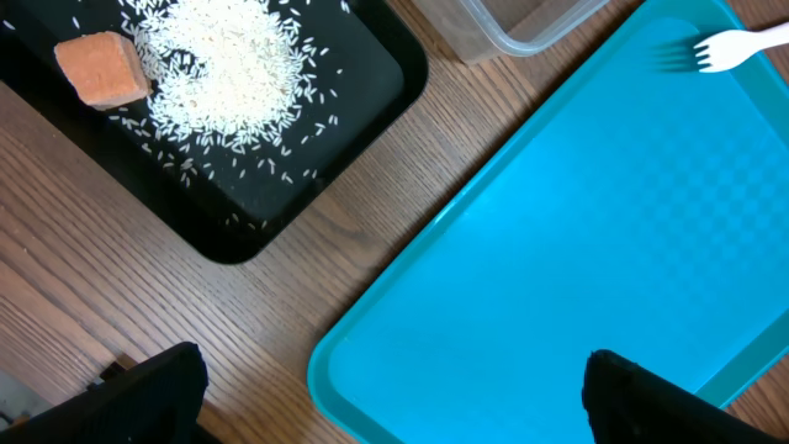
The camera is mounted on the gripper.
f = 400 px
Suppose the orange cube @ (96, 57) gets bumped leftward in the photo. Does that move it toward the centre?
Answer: No
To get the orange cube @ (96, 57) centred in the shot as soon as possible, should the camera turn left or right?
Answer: Left
